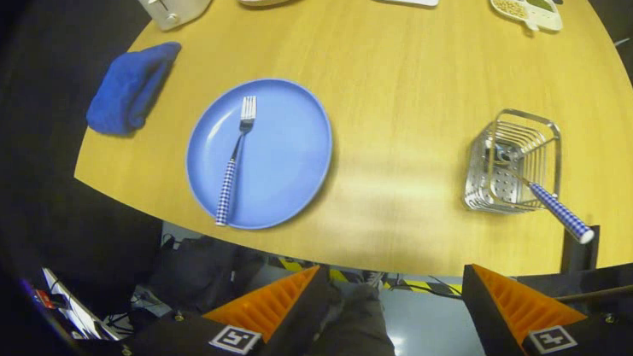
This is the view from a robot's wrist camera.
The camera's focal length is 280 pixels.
Compared with the spot at pixel (481, 209), is the wooden table at (402, 102) closer to the camera? (Y/N) Answer: N.
What is the true 3D distance from the wooden table at (402, 102) to the divided tray at (525, 5)? Answer: 36.7 cm.
How far is the spot at pixel (254, 5) from me, looking through this camera? Answer: 44.5 cm.
I want to know how far the spot at pixel (538, 20) is from the camera. Answer: 30.5 cm.
how far away is the spot at pixel (242, 26) from the spot at pixel (538, 20) Answer: 55.2 cm.
Distance of the divided tray at (525, 5) from the lens? Answer: 31.5 cm.
Would the spot at pixel (242, 26) be more than 70 cm from the camera in this shot? (Y/N) Answer: N.
How much distance lies between the fork at (230, 181) and the spot at pixel (368, 224), point to point? Answer: 17.6 cm.
